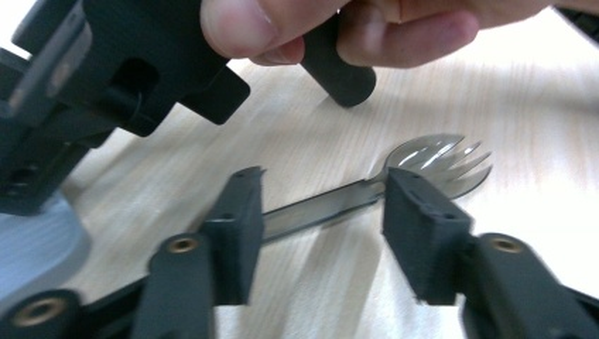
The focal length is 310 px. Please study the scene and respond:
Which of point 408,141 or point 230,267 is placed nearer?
point 230,267

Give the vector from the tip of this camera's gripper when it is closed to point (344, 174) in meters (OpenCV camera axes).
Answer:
(0.010, -0.005, 0.019)

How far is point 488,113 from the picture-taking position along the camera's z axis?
0.517 ft

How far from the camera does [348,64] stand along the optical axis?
0.345 feet

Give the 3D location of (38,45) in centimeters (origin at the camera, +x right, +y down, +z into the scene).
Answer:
(-6.9, -3.3, 8.1)

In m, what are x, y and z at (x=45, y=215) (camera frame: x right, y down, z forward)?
(-0.087, 0.016, 0.104)

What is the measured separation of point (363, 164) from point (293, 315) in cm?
6.9

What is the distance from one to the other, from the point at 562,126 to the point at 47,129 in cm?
20.7

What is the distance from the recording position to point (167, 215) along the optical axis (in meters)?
0.119

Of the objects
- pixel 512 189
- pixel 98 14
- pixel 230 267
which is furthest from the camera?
pixel 512 189

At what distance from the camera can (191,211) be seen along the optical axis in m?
0.121

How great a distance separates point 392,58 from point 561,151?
0.116m

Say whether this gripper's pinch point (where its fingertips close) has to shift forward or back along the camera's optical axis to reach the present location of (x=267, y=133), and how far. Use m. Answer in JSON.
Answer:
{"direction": "forward", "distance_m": 0.032}

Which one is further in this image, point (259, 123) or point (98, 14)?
point (259, 123)

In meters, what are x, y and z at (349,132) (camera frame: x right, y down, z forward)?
(0.024, -0.018, 0.147)

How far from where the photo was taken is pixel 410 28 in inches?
3.16

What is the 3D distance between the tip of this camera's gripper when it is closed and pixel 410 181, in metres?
0.030

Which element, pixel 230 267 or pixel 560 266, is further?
pixel 560 266

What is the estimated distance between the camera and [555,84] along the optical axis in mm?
173

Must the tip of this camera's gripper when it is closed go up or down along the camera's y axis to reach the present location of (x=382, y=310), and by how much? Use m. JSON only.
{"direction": "down", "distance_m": 0.040}

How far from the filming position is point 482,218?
12.3 cm

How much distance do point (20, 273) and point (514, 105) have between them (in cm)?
22.1

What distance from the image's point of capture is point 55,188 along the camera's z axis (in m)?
0.083

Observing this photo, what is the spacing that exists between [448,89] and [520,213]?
7.6 centimetres

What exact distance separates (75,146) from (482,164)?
152 mm

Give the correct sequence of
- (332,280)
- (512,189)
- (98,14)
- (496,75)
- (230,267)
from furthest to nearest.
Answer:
(496,75) > (512,189) > (332,280) > (230,267) > (98,14)

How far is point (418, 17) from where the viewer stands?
82mm
